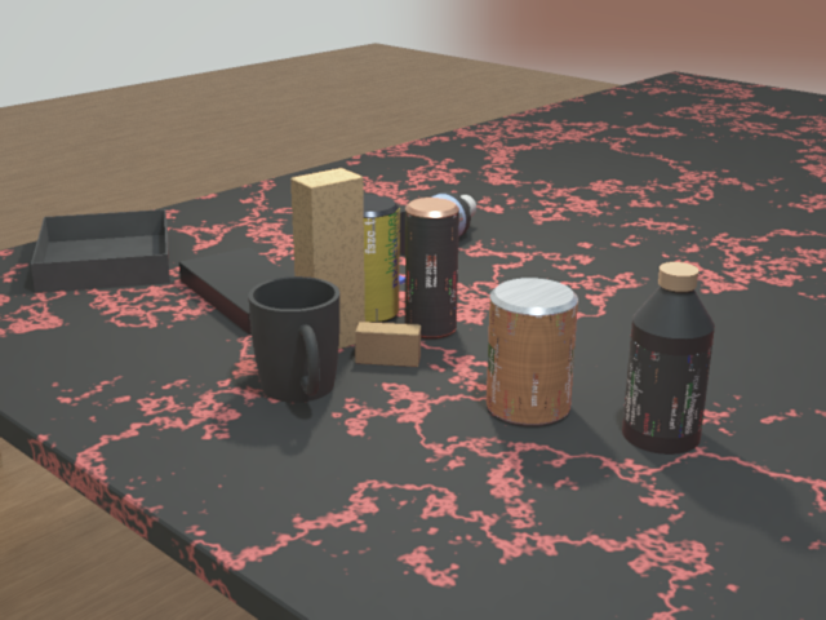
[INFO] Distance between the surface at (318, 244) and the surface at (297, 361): 12.5 cm
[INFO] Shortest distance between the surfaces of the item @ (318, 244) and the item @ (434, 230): 4.5 cm
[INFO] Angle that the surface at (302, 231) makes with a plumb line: 0°
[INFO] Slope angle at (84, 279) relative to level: 90°
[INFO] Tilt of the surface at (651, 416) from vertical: 0°
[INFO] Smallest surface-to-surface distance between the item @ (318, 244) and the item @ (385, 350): 2.0 cm
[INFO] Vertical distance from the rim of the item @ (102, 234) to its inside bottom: 3.3 cm
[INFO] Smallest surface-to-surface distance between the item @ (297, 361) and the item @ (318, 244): 2.3 cm
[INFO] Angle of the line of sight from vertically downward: 67°
